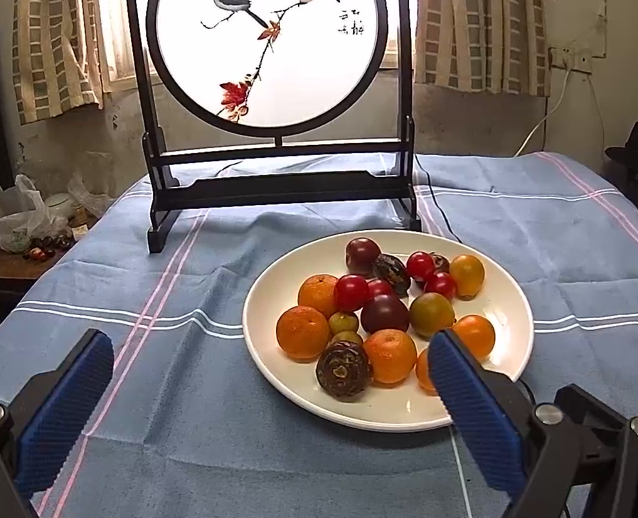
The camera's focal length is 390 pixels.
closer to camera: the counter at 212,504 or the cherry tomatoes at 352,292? counter
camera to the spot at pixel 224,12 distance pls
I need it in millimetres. 382
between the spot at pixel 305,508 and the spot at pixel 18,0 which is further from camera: spot at pixel 18,0
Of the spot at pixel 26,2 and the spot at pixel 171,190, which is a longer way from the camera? spot at pixel 26,2
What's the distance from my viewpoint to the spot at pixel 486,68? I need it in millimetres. 894
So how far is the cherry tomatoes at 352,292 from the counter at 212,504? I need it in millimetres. 194
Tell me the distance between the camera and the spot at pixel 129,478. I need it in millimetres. 209
